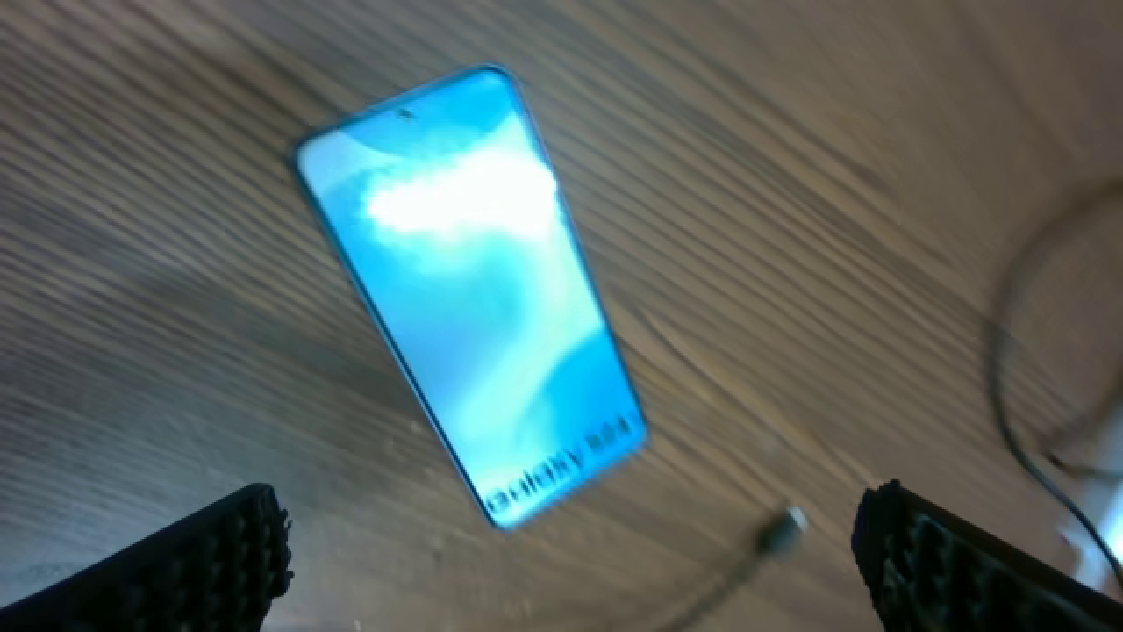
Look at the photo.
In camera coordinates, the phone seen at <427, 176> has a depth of 0.18 m.
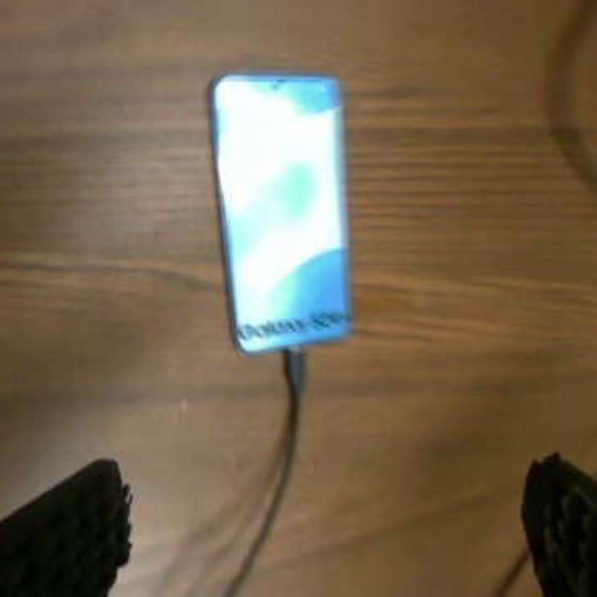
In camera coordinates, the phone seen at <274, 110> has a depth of 0.30 m.
